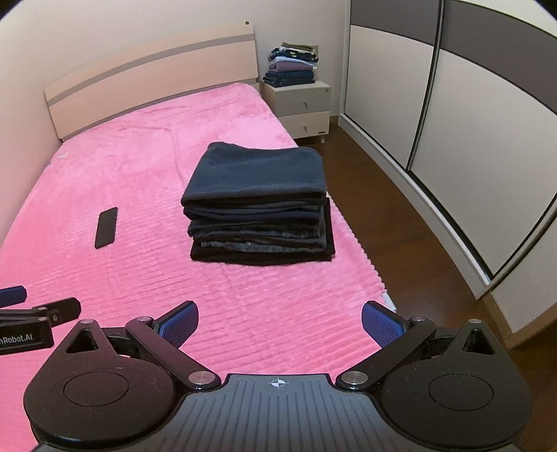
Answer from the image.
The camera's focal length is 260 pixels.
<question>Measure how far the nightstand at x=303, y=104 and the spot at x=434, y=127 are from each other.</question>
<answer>Around 897 mm, point to point.</answer>
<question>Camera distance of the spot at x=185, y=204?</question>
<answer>Around 594 mm.</answer>
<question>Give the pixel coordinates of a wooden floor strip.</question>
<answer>x=400, y=226</answer>
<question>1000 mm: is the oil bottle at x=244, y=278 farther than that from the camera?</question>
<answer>I can't see the oil bottle here.</answer>
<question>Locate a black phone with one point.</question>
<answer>x=106, y=227</answer>
